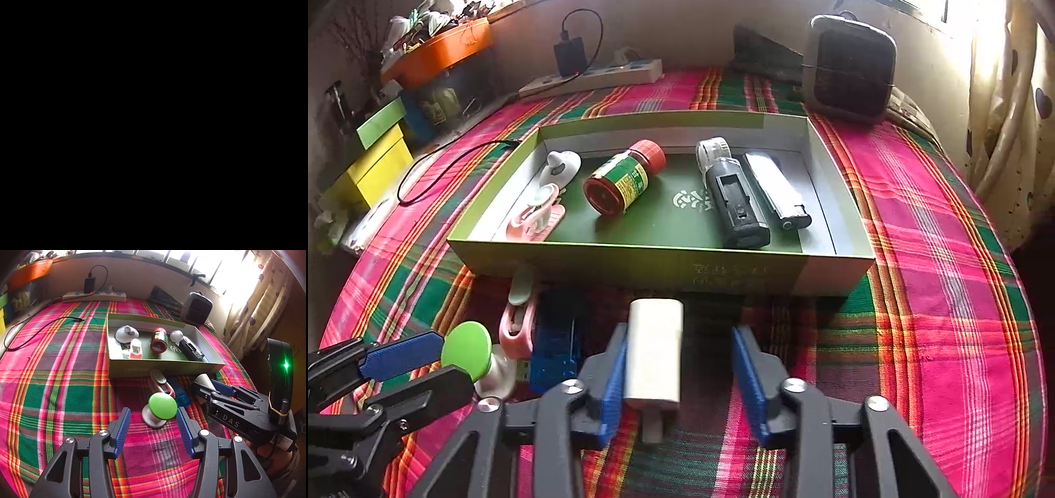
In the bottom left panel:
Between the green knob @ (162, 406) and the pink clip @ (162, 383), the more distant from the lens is the pink clip.
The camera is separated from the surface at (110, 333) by 8 inches.
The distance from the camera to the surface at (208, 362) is 11 inches.
